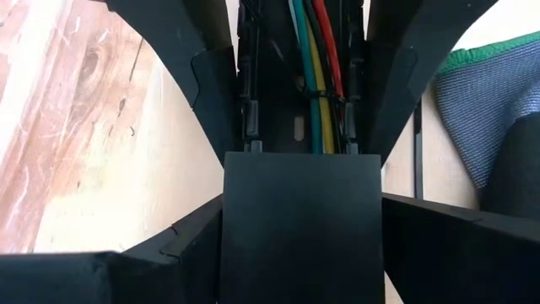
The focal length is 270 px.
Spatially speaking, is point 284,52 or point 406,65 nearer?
point 406,65

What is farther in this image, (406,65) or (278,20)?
(278,20)

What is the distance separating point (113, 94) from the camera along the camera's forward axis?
15.3 cm

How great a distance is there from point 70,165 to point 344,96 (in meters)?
0.144

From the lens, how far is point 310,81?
100 millimetres

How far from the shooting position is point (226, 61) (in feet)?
0.279

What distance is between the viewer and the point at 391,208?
8.1 centimetres

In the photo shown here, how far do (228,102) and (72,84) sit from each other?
125mm

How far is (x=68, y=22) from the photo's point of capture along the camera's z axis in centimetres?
16.5

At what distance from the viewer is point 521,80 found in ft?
0.419

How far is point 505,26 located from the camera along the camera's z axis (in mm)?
145

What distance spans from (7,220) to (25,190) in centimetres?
1.7

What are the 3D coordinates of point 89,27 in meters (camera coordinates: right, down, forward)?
(-0.109, -0.077, 0.163)

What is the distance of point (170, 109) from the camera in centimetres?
14.8

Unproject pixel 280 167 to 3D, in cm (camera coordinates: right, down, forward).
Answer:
(0.3, 0.4, 7.7)

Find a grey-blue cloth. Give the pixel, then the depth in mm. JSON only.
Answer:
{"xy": [477, 110], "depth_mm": 132}

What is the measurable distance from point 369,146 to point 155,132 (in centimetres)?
11.1

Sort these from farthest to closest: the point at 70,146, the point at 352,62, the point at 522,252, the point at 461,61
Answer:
the point at 70,146
the point at 461,61
the point at 352,62
the point at 522,252
